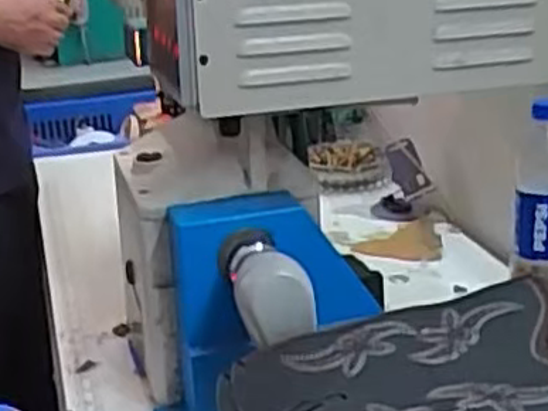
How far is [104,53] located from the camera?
221.5cm

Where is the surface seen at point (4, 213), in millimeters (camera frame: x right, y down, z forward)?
(-393, 11, 1348)

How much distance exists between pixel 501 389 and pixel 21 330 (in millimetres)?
827

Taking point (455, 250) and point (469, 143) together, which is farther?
point (469, 143)

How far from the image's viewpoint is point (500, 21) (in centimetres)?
76.4

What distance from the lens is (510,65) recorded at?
0.78m

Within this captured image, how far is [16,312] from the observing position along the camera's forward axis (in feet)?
4.15

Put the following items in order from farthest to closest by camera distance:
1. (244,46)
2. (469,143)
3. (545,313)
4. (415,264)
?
(469,143), (415,264), (244,46), (545,313)

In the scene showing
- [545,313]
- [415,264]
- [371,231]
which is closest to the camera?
[545,313]

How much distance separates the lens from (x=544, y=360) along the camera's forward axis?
0.61 meters

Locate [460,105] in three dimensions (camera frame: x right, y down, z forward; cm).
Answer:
(28.4, -15.1, 138.2)

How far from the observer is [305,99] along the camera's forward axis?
74.3 centimetres

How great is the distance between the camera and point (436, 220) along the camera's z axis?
49.42 inches

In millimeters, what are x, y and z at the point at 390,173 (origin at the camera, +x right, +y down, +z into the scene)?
(182, -50, 1434)

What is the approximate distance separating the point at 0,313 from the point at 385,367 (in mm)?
774

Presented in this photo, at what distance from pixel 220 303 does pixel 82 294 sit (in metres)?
0.42

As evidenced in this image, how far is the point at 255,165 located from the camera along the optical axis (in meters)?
0.84

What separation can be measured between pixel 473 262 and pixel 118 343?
43.9 cm

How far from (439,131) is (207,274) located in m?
0.76

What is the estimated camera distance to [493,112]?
138.2 centimetres

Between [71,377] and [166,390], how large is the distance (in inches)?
4.33

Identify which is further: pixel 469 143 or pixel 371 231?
pixel 469 143

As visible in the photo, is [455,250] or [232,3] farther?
[455,250]
